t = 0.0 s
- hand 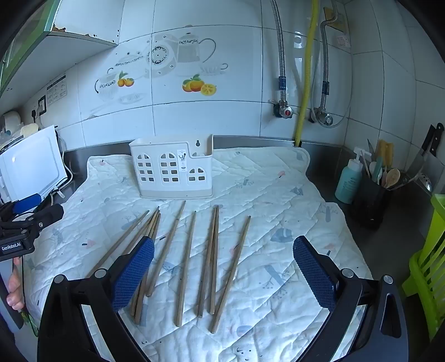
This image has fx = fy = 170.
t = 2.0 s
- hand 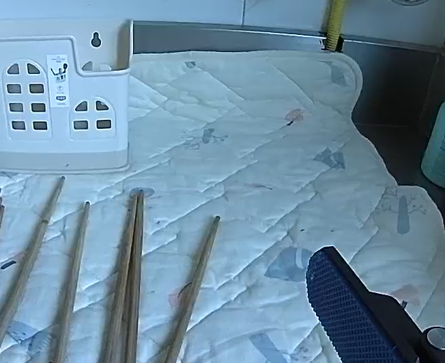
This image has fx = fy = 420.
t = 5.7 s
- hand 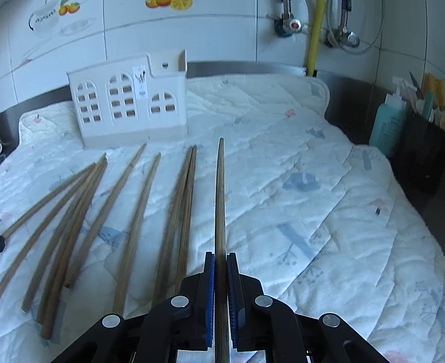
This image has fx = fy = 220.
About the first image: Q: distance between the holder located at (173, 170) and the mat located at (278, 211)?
25.4 cm
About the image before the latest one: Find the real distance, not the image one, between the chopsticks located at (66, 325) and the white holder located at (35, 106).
20.8 cm
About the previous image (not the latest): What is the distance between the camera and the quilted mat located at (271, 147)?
48.8 cm
